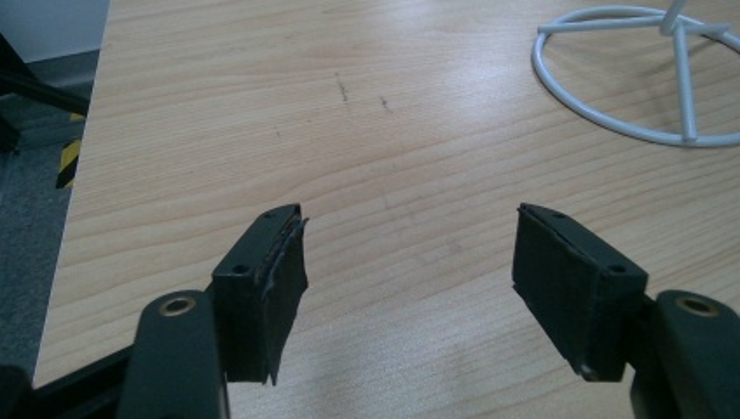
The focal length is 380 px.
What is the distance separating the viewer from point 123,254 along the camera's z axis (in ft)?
0.550

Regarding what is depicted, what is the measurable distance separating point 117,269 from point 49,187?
121.6 cm

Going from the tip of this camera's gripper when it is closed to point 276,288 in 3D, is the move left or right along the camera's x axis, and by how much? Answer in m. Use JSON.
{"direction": "left", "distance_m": 0.029}

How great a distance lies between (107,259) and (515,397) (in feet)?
0.576

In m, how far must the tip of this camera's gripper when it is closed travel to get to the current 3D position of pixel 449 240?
0.061

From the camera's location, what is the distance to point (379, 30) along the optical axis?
269 mm

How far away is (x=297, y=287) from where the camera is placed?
0.095 m

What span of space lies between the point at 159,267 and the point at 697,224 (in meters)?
0.236

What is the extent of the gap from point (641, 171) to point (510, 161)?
0.063m

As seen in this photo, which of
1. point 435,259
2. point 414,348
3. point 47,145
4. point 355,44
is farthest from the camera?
point 47,145

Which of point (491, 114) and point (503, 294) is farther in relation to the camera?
point (491, 114)

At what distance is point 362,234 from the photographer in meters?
0.169

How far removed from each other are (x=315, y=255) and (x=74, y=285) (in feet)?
0.337

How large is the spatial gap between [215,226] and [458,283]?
111mm

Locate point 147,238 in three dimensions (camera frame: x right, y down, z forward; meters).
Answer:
(-0.102, 0.013, 0.172)

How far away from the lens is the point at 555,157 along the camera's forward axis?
0.630 feet

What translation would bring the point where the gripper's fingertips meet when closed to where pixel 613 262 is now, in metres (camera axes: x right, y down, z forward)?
(0.037, 0.008, -0.039)

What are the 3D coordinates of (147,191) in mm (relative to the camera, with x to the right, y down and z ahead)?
(-112, -9, 189)

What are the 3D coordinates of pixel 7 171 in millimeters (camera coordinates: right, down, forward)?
(-1075, -112, 1116)

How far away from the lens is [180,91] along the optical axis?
236 millimetres

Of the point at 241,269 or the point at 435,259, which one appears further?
the point at 435,259

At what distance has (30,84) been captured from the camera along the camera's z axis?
986 millimetres

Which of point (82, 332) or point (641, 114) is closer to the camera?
point (82, 332)

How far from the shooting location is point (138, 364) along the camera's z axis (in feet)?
0.176

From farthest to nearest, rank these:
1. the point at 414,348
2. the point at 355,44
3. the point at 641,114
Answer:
the point at 355,44 → the point at 641,114 → the point at 414,348

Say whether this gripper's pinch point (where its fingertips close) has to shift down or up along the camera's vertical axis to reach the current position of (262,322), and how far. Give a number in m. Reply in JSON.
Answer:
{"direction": "down", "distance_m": 0.019}

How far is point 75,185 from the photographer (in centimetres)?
19.3
